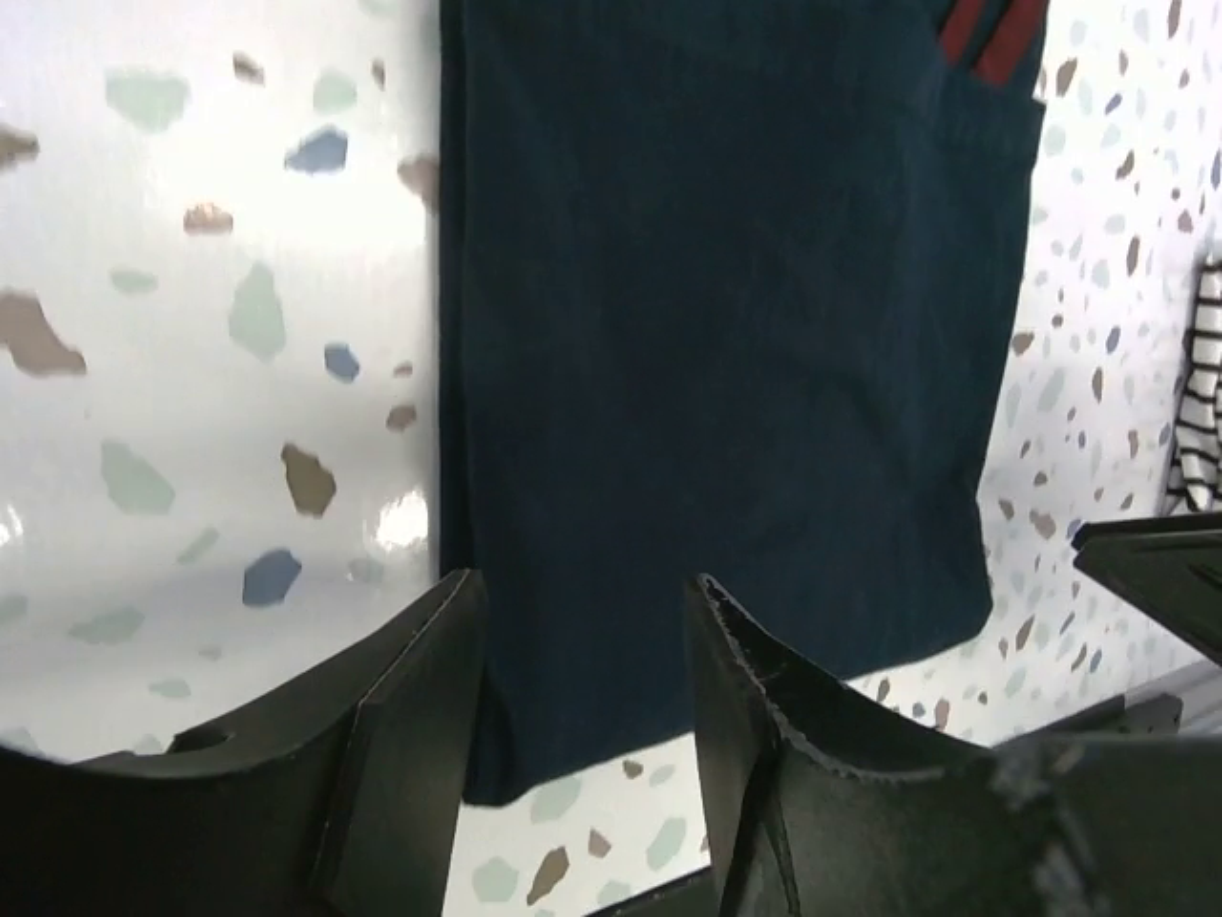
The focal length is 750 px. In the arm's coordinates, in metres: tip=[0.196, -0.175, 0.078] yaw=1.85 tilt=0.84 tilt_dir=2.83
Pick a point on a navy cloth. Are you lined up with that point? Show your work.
Navy cloth: pixel (736, 220)
Going straight down, the gripper lands at: (462, 518)
Error right in the image: about 0.094 m
Error up in the image: about 0.085 m
Image right, in the arm's axes = (cos(yaw), sin(yaw)) = (cos(1.85), sin(1.85)) = (-0.276, 0.961)
Image up, in the arm's axes = (-sin(yaw), cos(yaw)) = (-0.961, -0.276)
Move = error right * image right + error up * image up = 0.094 * (-0.276, 0.961) + 0.085 * (-0.961, -0.276) = (-0.108, 0.067) m
Target = tip + move = (0.196, -0.175) + (-0.108, 0.067) = (0.088, -0.108) m
Distance to move = sqrt((-0.108)^2 + 0.067^2) = 0.127 m
Lined up (within 0.02 m)? 0.127 >= 0.02, so no
